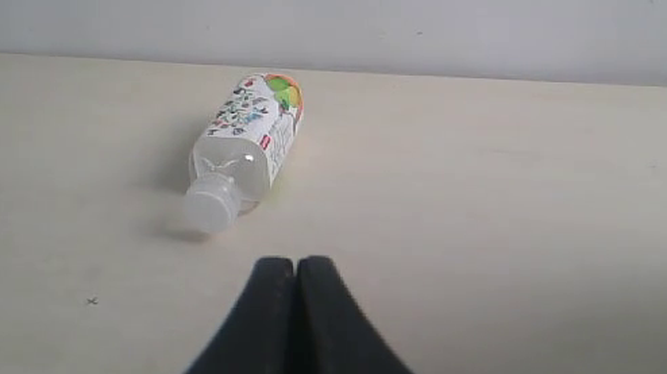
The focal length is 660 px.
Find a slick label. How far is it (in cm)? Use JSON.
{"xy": [255, 115], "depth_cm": 54.0}
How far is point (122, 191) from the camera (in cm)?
57.7
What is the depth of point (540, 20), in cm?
65.6
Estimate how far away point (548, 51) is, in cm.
67.1
